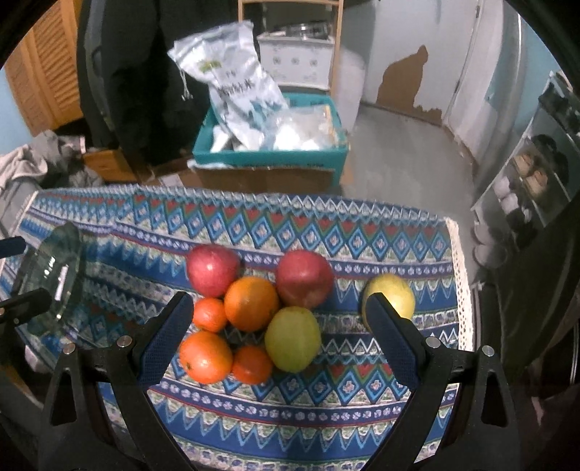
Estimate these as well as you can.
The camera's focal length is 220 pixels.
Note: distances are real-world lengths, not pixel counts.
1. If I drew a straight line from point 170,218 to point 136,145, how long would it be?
approximately 38.7 centimetres
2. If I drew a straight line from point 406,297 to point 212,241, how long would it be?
approximately 27.4 centimetres
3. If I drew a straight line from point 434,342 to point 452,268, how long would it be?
approximately 29.4 centimetres
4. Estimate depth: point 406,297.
approximately 22.0 centimetres
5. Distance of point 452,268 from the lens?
approximately 27.1 centimetres
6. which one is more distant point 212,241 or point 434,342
point 212,241
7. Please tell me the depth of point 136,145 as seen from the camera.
approximately 51.8 centimetres
